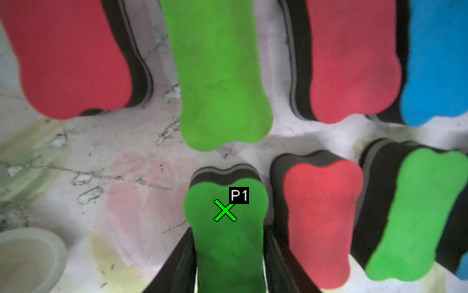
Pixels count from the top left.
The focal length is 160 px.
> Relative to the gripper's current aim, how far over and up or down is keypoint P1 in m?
The end effector points straight at keypoint P1 after shifting 0.002 m to the left and 0.030 m up.
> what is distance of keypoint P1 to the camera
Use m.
The distance from the camera to keypoint P1 comes out to 0.073 m.
